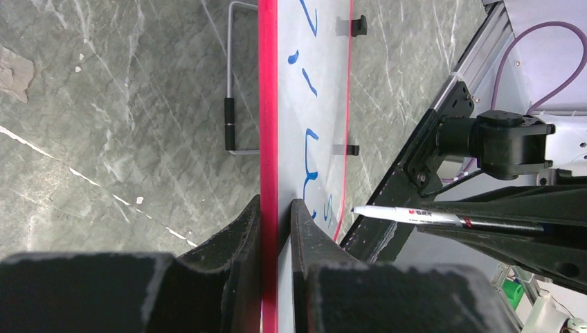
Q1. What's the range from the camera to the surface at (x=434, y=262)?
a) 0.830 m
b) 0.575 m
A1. b

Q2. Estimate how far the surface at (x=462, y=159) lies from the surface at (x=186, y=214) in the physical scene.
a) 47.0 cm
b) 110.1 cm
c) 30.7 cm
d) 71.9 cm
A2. a

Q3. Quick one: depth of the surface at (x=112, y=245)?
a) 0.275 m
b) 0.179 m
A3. a

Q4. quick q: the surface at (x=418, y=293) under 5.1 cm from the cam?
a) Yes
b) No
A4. a

